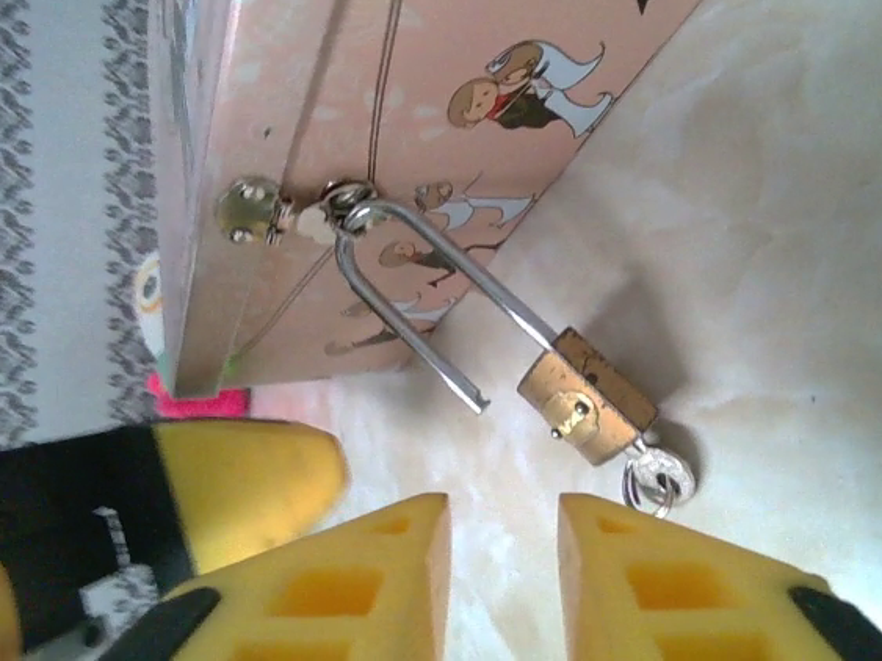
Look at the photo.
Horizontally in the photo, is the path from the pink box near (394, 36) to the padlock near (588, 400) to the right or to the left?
Right
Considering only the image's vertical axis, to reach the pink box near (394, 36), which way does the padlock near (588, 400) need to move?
Up
